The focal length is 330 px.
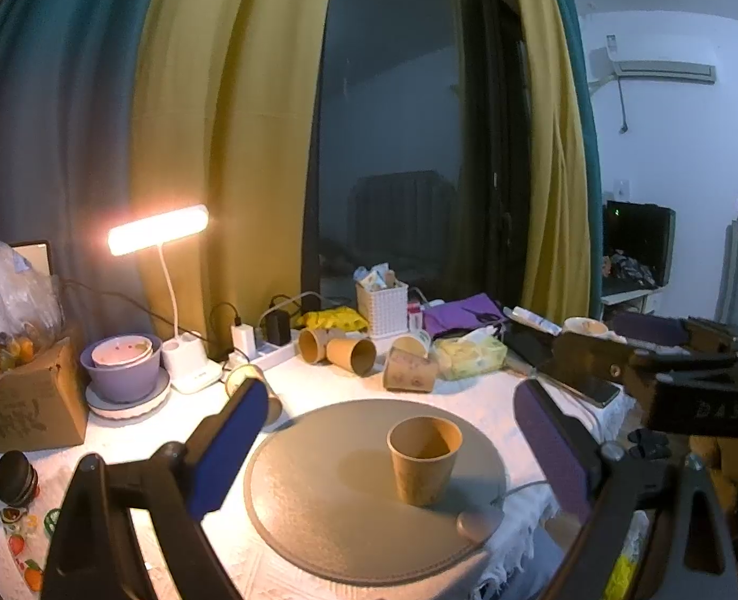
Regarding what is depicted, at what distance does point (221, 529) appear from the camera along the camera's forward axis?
25.4 centimetres

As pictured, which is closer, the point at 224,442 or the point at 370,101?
the point at 224,442

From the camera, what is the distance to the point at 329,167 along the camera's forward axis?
793 millimetres

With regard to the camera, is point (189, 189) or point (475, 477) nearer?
point (475, 477)

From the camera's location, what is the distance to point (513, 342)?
0.63 metres

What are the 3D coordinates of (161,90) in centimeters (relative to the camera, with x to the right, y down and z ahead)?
(-35.6, -34.5, 38.1)

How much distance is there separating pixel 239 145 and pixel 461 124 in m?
1.02

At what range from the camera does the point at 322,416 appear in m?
0.47

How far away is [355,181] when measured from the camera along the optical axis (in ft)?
2.84

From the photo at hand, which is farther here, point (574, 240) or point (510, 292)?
point (510, 292)

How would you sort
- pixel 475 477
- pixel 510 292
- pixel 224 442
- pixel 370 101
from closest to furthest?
1. pixel 224 442
2. pixel 475 477
3. pixel 370 101
4. pixel 510 292

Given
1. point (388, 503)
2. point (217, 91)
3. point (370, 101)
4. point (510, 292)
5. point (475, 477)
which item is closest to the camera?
point (388, 503)

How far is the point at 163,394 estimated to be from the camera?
1.489 feet

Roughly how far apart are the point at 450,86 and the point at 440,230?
606mm

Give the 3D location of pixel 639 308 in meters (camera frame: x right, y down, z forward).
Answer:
(1.365, 0.051, 1.240)

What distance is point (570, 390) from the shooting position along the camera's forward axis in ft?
1.56

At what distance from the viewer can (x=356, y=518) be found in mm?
286

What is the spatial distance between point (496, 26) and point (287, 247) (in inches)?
51.72

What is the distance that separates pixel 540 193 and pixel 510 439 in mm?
1019

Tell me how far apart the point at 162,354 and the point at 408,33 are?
3.972 ft

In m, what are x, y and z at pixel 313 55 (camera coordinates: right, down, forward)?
(-0.121, -0.488, 0.514)

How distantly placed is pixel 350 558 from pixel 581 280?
1259mm

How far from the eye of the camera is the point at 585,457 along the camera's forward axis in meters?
0.07
